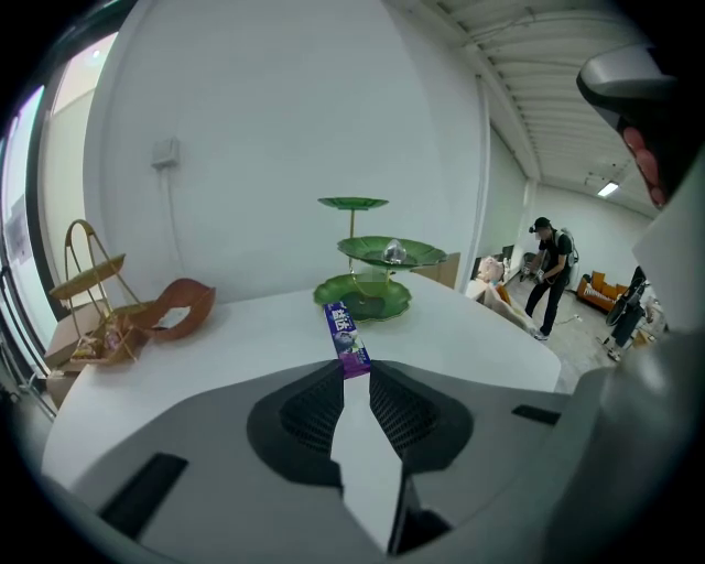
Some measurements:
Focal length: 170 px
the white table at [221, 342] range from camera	0.30 meters
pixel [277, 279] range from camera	0.60 meters
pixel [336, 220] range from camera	0.65 meters
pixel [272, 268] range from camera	0.58 meters
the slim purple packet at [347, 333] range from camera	0.12 meters
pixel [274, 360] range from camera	0.27 meters
